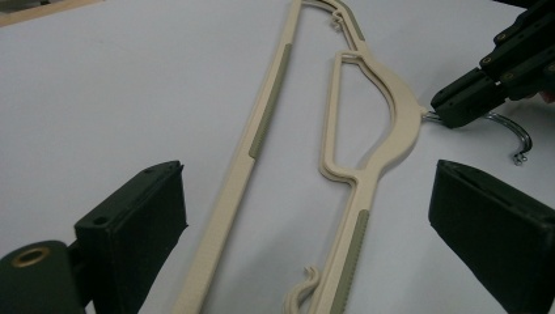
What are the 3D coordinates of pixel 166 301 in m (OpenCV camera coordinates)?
(-0.052, 0.068, 0.132)

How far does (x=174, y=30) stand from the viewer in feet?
1.017

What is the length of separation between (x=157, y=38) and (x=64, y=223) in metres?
0.214

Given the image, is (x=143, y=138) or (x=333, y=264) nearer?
(x=333, y=264)

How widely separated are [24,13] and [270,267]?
1.504 feet

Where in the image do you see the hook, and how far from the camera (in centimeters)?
(519, 130), 21.9 centimeters

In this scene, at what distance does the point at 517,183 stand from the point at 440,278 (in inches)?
3.85

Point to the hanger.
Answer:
[365,162]

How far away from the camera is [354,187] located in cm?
17.6

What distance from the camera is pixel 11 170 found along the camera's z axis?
0.180 meters

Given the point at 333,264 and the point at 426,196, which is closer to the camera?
the point at 333,264

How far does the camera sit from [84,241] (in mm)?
61

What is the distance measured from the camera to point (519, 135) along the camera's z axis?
0.217 m

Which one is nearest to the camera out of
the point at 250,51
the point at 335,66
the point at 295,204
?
the point at 295,204

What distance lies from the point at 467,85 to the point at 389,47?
0.110 metres

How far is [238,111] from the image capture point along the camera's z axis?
0.225 meters

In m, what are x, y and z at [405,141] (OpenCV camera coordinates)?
(0.091, -0.011, 0.203)

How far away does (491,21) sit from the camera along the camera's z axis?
1.155ft

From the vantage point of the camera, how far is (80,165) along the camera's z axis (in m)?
0.184
